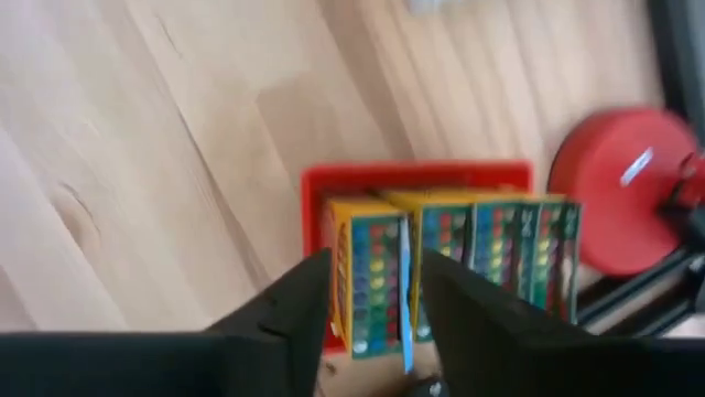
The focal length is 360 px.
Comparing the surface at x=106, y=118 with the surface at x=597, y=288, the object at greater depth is the surface at x=597, y=288.
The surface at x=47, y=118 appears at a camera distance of 8.3 inches.
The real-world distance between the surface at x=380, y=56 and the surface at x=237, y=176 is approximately 5.2 inches.
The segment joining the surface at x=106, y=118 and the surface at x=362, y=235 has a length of 7.0 inches.
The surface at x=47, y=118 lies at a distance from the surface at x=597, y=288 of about 17.2 inches.
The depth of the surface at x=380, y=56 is 10.0 inches.
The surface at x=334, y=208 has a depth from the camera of 7.2 inches.
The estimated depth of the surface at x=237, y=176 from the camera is 9.5 inches.
